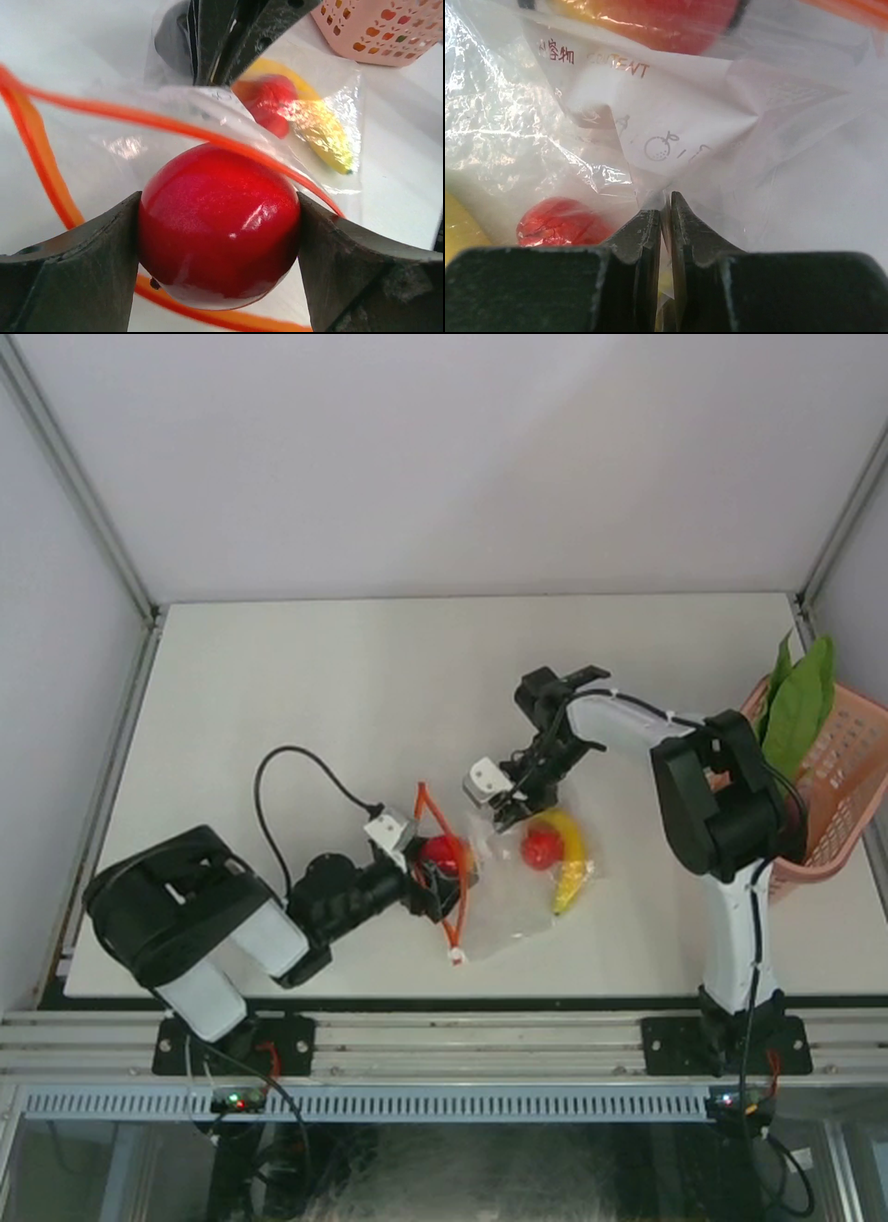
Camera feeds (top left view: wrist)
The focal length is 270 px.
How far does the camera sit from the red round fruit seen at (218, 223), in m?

Around 0.099 m.

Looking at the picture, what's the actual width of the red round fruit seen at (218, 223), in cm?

Something like 7.0 cm.

